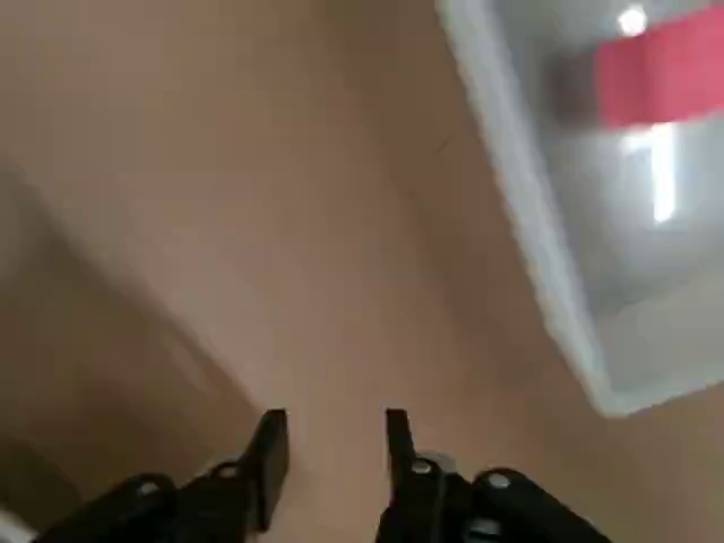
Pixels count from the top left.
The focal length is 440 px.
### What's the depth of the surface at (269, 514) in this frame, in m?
~0.127 meters

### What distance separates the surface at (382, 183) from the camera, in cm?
~33.0 centimeters

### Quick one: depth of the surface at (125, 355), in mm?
~375 millimeters

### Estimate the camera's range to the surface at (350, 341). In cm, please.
~37.2 centimeters

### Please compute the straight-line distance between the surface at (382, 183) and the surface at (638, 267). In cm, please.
~21.9 centimeters

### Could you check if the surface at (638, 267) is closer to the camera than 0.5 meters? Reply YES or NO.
YES

